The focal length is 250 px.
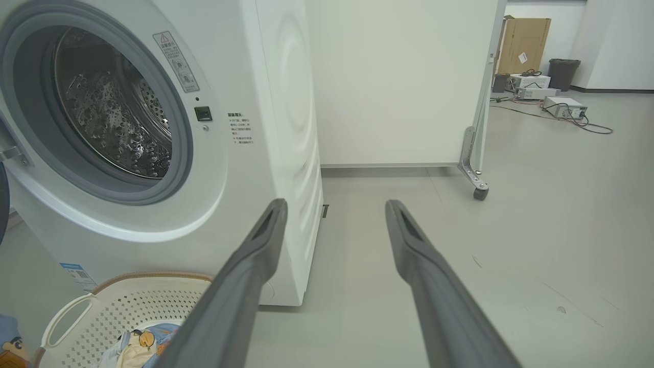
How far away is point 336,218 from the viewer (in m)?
0.860

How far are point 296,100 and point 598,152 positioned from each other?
1.533 m

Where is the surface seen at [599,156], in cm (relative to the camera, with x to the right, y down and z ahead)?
(129.6, -11.9, 112.3)

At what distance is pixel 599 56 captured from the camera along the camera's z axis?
6.802 ft

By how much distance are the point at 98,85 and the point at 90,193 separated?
12.66 inches

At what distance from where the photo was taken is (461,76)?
0.857 m

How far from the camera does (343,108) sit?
3.040 feet

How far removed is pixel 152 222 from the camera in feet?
1.560

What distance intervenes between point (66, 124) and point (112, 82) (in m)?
0.247

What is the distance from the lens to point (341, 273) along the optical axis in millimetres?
658

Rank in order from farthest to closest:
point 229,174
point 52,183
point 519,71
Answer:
point 519,71 → point 52,183 → point 229,174

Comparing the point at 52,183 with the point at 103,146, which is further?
the point at 103,146

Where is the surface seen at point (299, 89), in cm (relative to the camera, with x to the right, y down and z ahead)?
(-5.6, -19.6, 53.6)

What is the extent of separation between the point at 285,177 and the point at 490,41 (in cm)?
83.7

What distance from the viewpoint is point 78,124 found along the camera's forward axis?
0.484 m

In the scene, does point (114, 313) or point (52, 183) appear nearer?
point (52, 183)

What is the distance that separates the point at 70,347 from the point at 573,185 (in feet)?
5.012

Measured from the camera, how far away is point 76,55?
475mm

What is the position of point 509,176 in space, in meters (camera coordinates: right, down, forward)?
(0.770, -0.022, 1.032)

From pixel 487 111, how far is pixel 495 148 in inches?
16.78

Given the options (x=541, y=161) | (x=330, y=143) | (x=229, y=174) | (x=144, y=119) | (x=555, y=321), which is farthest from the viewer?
(x=541, y=161)

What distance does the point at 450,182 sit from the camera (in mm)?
1021
